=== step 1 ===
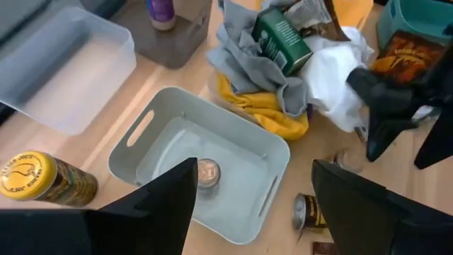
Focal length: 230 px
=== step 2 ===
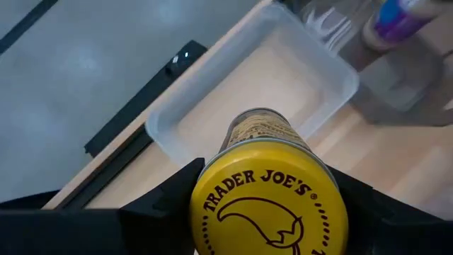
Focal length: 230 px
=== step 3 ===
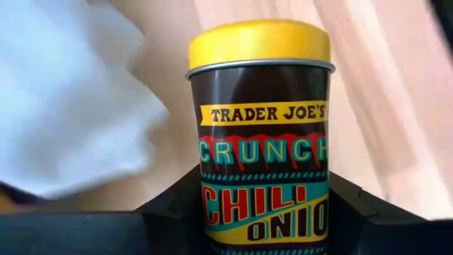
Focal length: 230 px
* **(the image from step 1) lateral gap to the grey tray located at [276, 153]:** right 5.5 centimeters
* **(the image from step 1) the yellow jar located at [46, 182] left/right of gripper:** left
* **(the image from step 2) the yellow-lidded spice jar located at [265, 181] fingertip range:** 4.5 centimeters
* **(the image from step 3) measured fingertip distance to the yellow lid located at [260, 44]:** 6.5 centimeters
